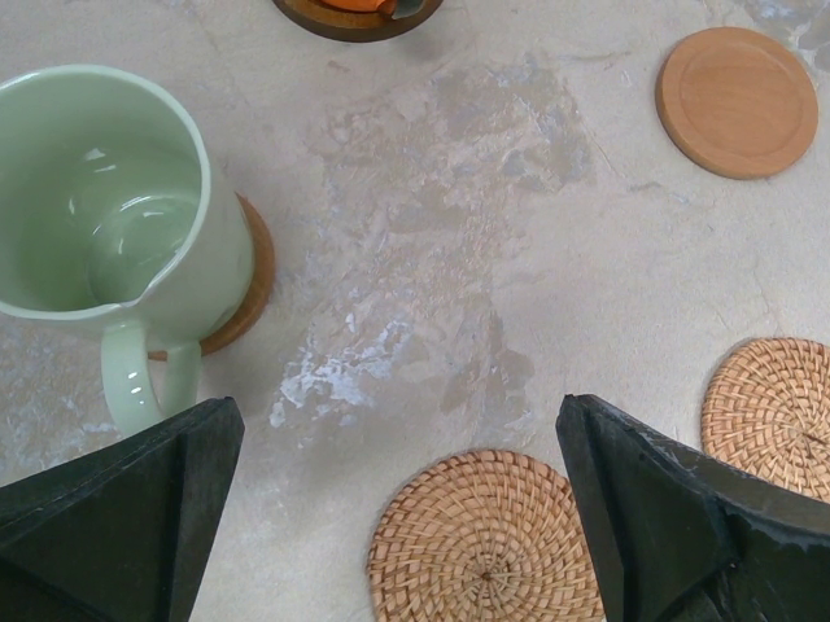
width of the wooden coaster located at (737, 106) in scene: 9.0 centimetres
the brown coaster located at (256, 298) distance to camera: 26.1 centimetres
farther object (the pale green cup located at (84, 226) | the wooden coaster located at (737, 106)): the wooden coaster
